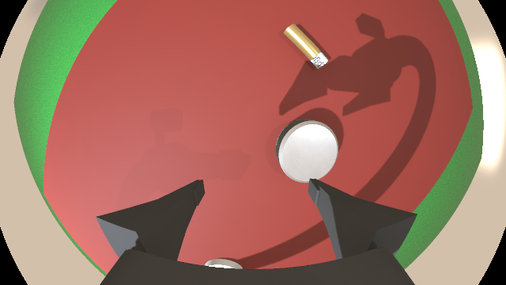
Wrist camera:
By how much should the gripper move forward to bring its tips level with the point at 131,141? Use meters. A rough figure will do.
Still 0.10 meters.

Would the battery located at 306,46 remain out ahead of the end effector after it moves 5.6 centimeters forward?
Yep

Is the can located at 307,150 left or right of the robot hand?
It's right for the can located at 307,150.

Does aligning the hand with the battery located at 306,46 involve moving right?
Yep

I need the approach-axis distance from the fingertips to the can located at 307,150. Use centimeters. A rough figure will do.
8 centimeters from the fingertips.

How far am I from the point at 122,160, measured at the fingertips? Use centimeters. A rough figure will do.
Around 27 centimeters to the point at 122,160.

